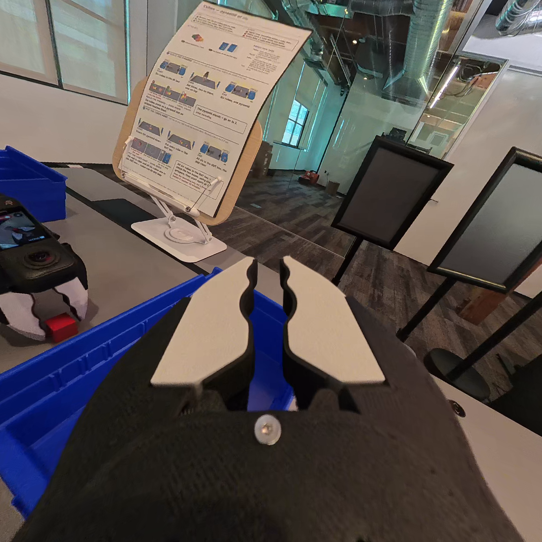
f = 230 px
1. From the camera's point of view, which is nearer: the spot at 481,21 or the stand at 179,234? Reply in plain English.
Of the spot at 481,21 and the stand at 179,234, the camera is closer to the stand at 179,234.
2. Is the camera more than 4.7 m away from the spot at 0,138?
no
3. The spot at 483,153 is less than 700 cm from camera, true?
yes
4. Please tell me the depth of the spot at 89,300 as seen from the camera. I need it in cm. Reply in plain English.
The spot at 89,300 lies at roughly 39 cm from the camera.
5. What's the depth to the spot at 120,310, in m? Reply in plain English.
The spot at 120,310 appears at a camera distance of 0.39 m.
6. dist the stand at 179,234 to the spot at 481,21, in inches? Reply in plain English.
The actual distance between the stand at 179,234 and the spot at 481,21 is close to 155 in.
